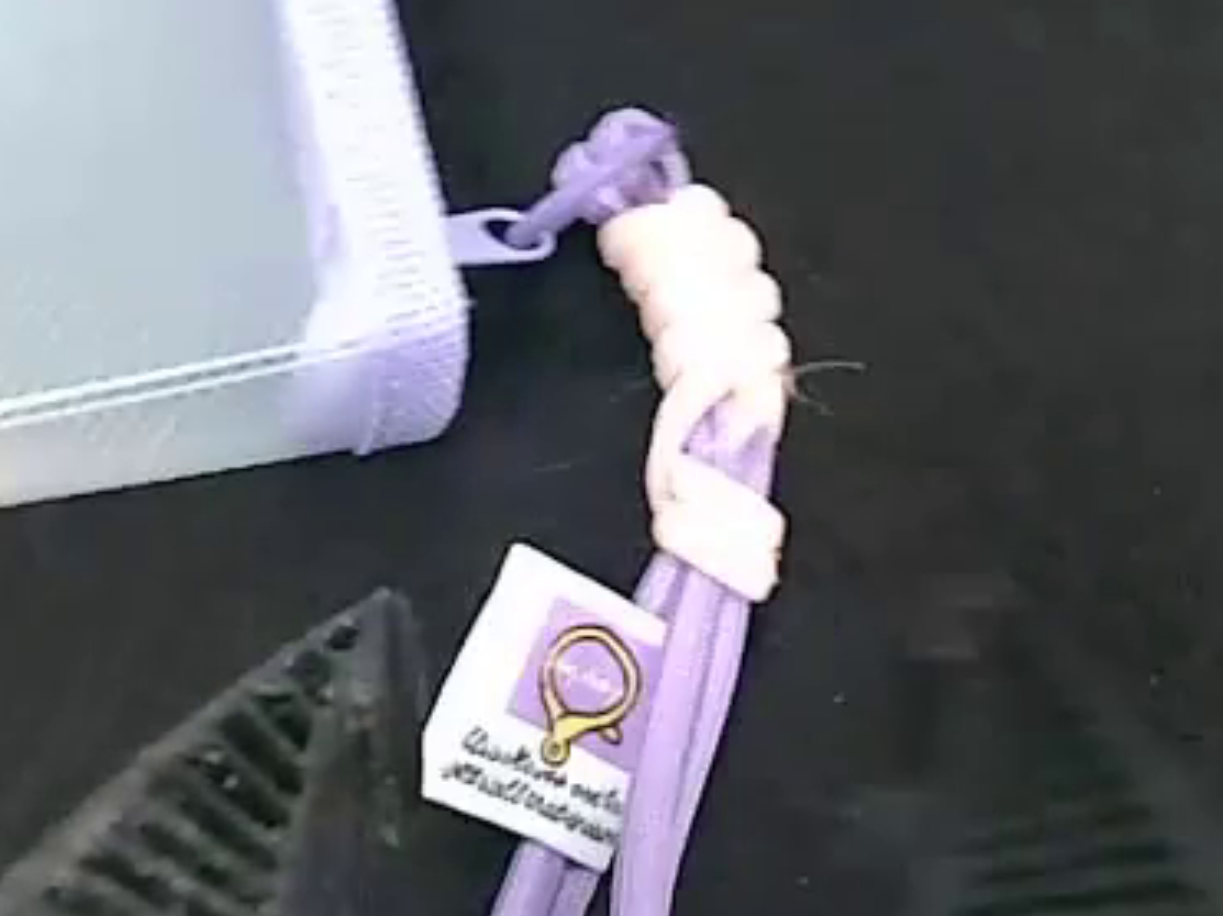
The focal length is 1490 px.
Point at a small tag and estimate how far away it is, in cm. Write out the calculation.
Location: (545, 700)
Edge pixels: (504, 824), (604, 588)
Size in pixels = √((604 - 504)² + (824 - 588)²) = 256 px
Actual size ≈ 2.9 cm
Depth = focal length × actual size / size in pixels = 1490 × 2.9 / 256 = 16.9 cm
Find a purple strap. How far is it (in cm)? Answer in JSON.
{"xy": [631, 163], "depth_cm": 17.9}
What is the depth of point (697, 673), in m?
0.173
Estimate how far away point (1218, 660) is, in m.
0.202
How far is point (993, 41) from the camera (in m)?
0.206
